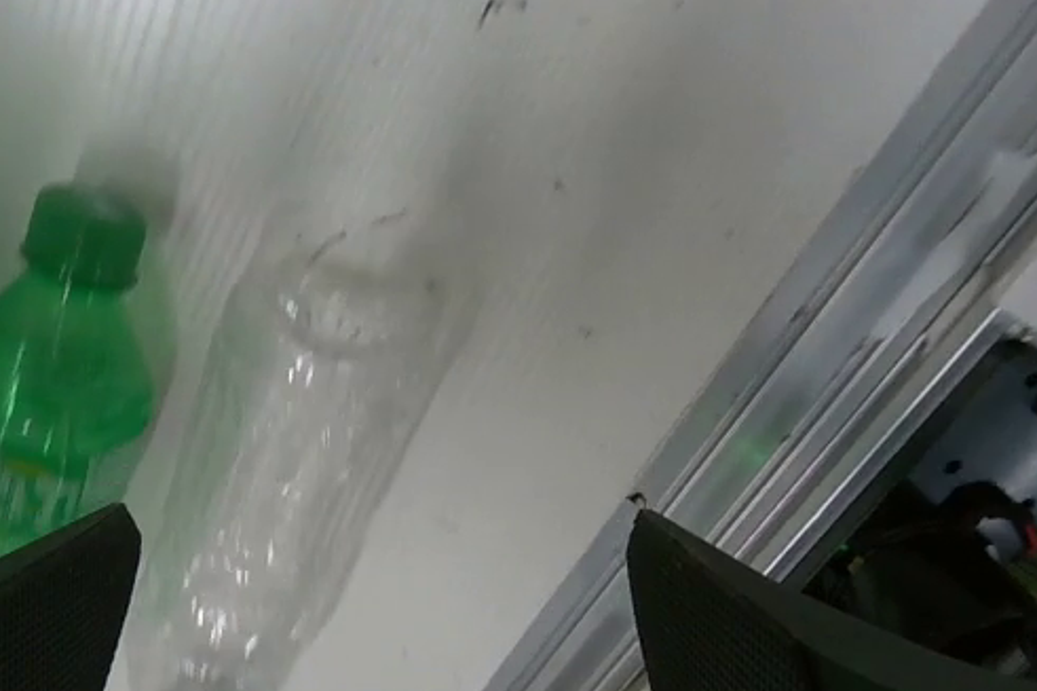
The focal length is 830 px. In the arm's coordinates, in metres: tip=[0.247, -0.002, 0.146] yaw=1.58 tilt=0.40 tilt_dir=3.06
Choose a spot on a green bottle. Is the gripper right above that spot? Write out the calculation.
Green bottle: at (45, 396)
Where the gripper would land: (380, 282)
Offset right in the image ≈ -0.094 m
Offset up in the image ≈ -0.016 m
Image right, in the arm's axes = (cos(yaw), sin(yaw)) = (cos(1.58), sin(1.58)) = (-0.009, 1.000)
Image up, in the arm's axes = (-sin(yaw), cos(yaw)) = (-1.000, -0.009)
Move = offset right × image right + offset up × image up = -0.094 × (-0.009, 1.000) + (-0.016) × (-1.000, -0.009) = (0.017, -0.094) m
Goal = tip + move = (0.247, -0.002) + (0.017, -0.094) = (0.264, -0.096) m
Length of the move = √(0.017² + (-0.094)²) = 0.096 m
Lined up (within 0.02 m)? 0.096 ≥ 0.02, so no
